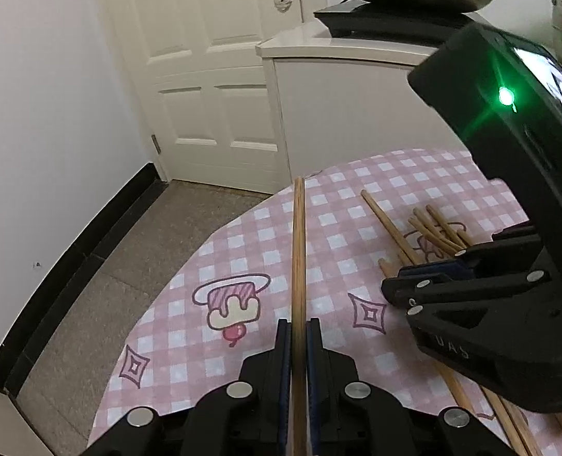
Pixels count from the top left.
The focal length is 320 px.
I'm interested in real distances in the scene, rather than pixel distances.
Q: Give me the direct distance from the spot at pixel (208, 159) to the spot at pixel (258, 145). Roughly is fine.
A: 29 cm.
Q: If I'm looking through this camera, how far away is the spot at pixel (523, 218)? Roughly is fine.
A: 21 cm.
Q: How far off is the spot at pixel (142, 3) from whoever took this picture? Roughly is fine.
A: 92 cm.
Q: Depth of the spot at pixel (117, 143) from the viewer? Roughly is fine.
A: 136 cm.
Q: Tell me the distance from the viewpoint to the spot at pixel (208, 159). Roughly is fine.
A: 141 cm.
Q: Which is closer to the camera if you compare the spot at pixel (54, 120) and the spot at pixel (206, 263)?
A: The spot at pixel (206, 263).
